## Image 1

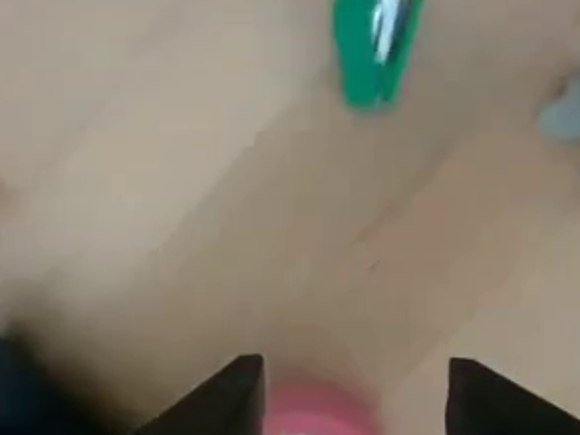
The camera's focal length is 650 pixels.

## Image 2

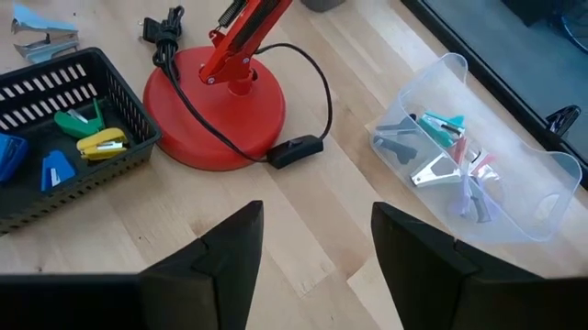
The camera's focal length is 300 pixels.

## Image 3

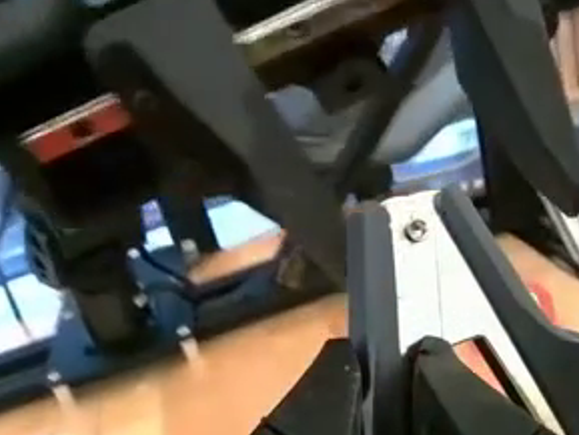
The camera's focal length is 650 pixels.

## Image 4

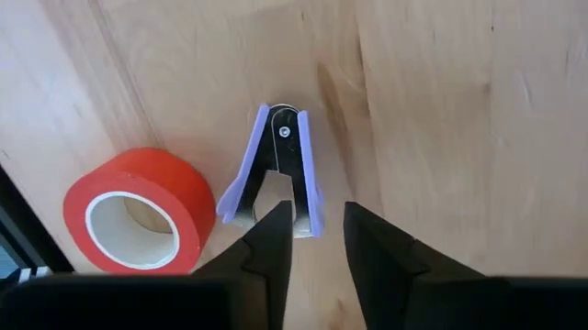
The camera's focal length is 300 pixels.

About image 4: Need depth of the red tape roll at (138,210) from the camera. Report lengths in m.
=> About 0.153 meters
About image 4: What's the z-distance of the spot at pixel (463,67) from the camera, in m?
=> About 0.110 meters
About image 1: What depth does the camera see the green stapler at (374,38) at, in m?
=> About 0.194 meters
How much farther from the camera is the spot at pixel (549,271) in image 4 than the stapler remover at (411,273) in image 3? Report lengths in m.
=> 0.026 meters
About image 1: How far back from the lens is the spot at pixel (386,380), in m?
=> About 0.226 meters
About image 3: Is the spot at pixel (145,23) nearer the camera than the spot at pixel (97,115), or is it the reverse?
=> The spot at pixel (145,23)
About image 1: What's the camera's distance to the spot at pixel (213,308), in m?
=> About 0.224 meters
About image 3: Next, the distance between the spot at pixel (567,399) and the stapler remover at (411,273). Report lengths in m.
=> About 0.038 meters
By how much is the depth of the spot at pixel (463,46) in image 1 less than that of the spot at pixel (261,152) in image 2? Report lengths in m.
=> 0.107 meters
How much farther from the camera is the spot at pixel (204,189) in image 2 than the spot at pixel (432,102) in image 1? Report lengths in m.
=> 0.086 meters
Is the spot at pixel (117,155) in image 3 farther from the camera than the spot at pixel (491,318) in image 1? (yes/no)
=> No
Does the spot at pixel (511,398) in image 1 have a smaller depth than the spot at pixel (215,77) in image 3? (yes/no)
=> Yes
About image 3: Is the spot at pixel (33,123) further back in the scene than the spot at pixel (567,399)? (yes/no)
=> Yes
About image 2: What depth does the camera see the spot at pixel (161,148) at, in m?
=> About 0.300 meters
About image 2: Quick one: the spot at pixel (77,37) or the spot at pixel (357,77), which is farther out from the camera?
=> The spot at pixel (357,77)
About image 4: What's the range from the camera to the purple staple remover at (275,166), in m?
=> About 0.122 meters
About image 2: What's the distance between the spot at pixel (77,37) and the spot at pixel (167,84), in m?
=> About 0.124 meters
